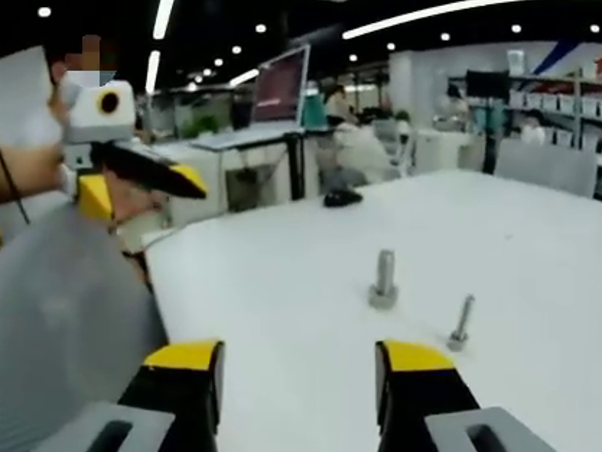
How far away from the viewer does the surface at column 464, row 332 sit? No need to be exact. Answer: ~269 millimetres
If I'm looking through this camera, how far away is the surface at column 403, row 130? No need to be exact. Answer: ~3464 millimetres
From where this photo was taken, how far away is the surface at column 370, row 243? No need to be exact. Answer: ~529 millimetres
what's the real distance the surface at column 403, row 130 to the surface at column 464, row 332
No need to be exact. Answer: ~3604 millimetres
